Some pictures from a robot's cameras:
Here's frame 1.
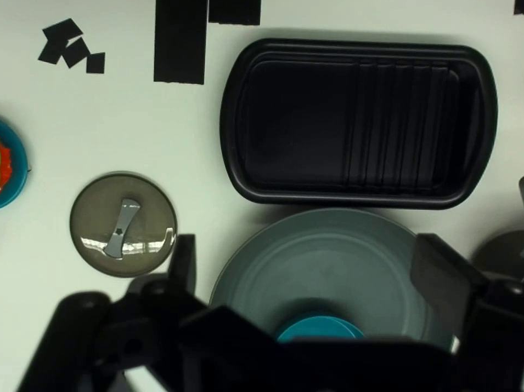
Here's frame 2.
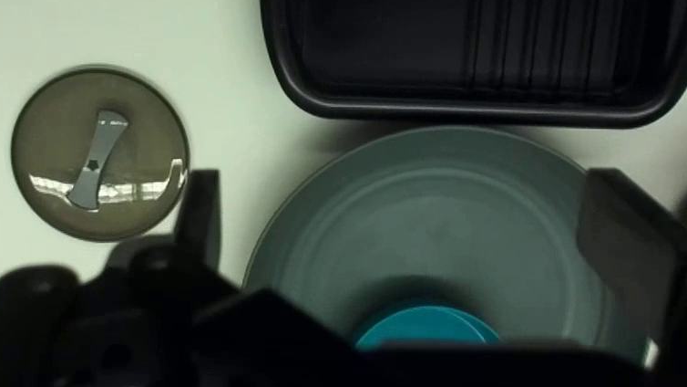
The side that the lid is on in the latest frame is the left.
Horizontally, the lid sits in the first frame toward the left.
